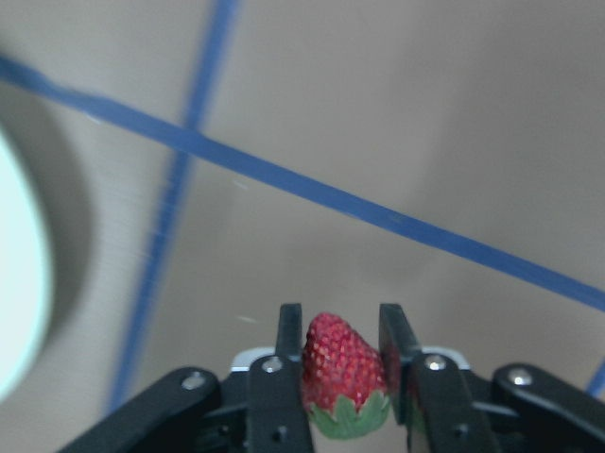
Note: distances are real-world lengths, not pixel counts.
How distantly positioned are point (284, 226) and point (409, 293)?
0.070 metres

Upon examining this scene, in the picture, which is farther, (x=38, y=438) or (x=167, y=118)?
(x=38, y=438)

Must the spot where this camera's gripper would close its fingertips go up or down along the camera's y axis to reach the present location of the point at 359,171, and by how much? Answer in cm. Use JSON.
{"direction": "up", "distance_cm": 6.3}

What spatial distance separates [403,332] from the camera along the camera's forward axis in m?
0.134

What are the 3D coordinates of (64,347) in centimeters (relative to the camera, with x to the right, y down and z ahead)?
(-12.3, 6.2, 22.2)

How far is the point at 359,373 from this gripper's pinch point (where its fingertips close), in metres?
0.022

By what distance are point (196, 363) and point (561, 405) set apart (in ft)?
0.575

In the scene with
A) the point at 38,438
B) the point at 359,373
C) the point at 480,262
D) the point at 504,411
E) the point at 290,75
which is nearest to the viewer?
the point at 504,411

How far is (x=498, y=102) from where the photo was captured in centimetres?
19.2

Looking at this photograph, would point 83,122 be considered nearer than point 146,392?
No

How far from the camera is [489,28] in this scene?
18.4 cm

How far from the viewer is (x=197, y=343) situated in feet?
0.730

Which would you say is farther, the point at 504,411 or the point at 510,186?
the point at 510,186

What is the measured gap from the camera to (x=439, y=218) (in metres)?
0.206

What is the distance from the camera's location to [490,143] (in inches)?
7.76

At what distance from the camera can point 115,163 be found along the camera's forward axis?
0.650ft

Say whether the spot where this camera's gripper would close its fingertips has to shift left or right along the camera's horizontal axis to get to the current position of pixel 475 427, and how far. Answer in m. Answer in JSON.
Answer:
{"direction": "right", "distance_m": 0.019}

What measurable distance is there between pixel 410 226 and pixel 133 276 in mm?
134

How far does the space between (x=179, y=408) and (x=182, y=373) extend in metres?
0.013

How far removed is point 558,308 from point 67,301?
241 mm

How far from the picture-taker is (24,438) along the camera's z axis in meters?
0.236

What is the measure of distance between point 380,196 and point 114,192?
121 mm

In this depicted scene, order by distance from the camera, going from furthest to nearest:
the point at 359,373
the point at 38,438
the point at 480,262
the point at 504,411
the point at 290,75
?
the point at 38,438, the point at 480,262, the point at 290,75, the point at 359,373, the point at 504,411

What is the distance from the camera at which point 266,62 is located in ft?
0.612

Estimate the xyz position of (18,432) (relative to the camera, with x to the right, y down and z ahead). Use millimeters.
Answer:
(-156, 111, 235)

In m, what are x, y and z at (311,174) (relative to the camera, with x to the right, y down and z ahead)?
(0.001, -0.023, 0.200)

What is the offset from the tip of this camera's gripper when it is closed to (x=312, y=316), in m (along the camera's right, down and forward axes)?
(-0.010, 0.006, 0.058)
